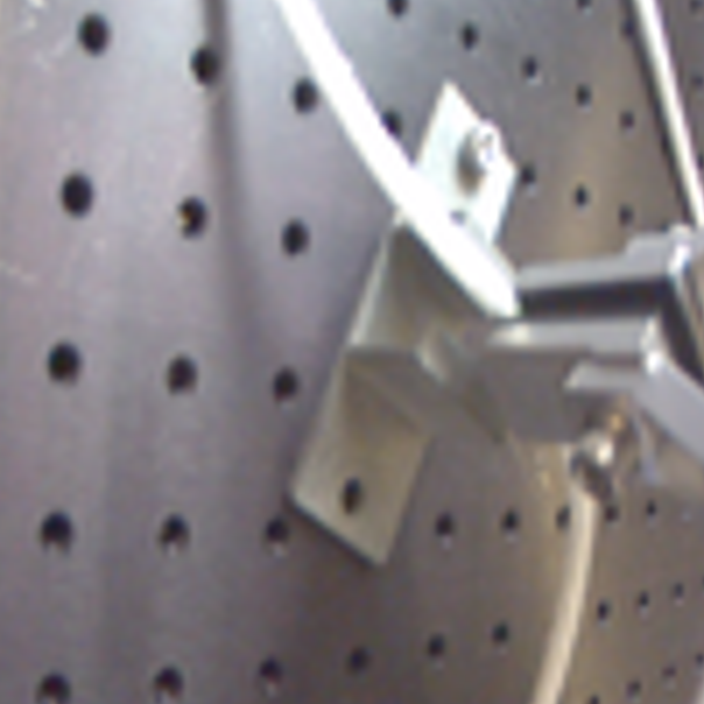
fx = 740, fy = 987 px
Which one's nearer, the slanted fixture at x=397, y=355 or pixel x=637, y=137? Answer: the slanted fixture at x=397, y=355
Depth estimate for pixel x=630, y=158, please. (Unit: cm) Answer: 23.4 cm
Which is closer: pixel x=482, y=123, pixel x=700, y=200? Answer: pixel x=482, y=123
